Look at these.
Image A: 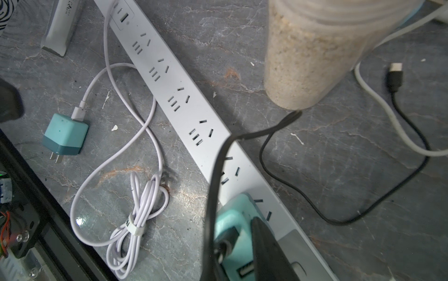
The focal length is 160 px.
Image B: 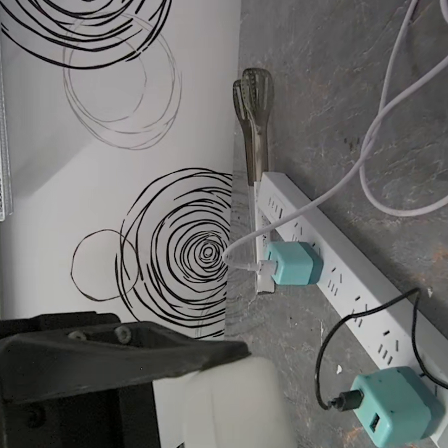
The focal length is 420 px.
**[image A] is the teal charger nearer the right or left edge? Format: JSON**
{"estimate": "left"}

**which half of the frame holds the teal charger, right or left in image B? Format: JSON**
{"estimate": "right"}

